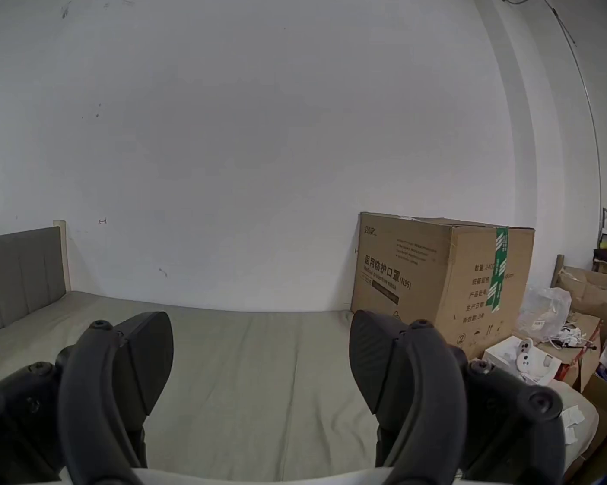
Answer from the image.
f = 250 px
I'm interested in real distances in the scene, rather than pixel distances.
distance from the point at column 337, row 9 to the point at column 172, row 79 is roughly 100 cm
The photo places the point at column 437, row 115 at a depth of 116 cm.
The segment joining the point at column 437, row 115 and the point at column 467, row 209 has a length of 57 cm.
